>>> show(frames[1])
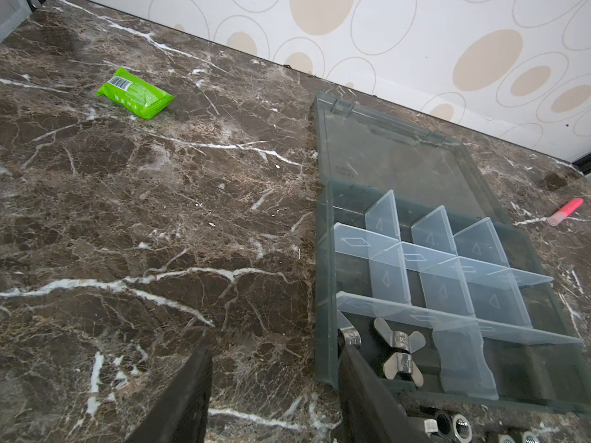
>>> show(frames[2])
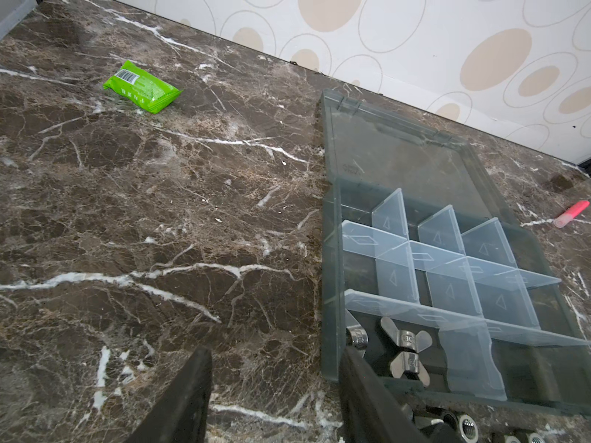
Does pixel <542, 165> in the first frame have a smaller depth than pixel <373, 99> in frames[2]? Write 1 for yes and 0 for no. 0
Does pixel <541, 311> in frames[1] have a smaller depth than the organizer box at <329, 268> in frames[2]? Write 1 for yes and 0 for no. 0
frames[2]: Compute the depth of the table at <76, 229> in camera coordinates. Approximately 21.3 centimeters
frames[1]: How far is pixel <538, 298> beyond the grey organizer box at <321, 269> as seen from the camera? Approximately 8.0 centimeters
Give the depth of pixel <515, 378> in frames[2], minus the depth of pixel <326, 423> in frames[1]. 8.7 centimeters
